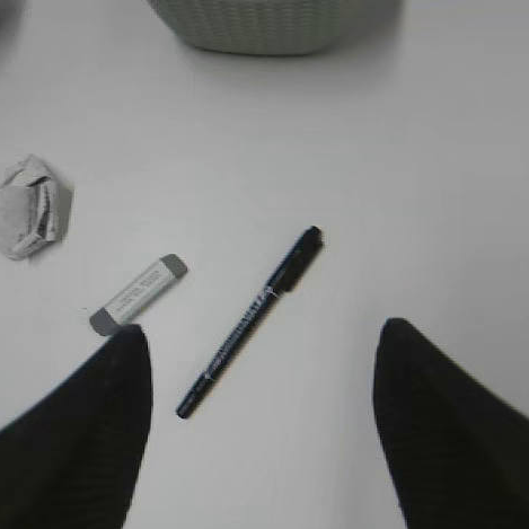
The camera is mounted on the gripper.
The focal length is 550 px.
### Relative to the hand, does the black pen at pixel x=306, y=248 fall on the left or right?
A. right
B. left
A

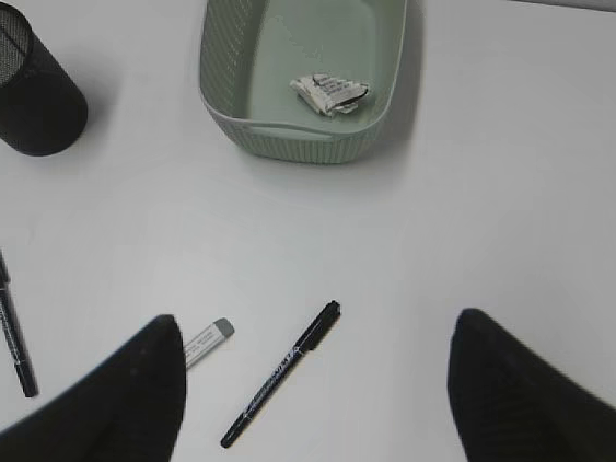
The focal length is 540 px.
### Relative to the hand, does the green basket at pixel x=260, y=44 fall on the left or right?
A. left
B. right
A

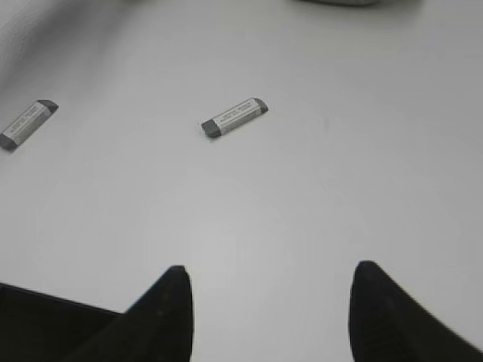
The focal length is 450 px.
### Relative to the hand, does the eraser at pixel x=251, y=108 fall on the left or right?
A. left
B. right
A

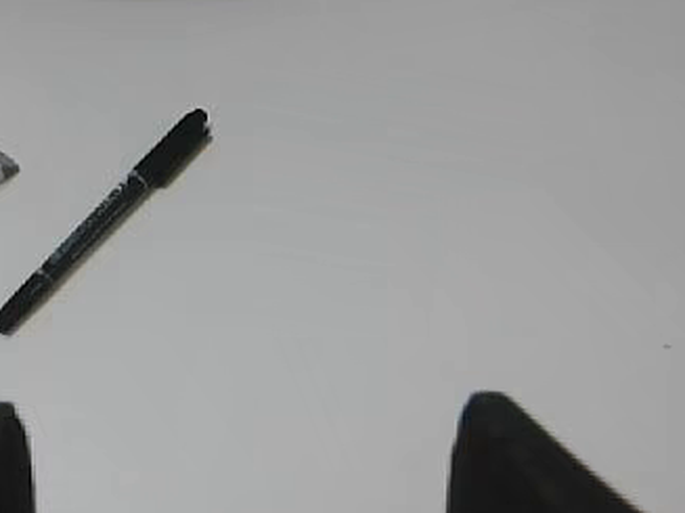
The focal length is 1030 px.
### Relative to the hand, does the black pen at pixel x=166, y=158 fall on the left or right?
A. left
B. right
A

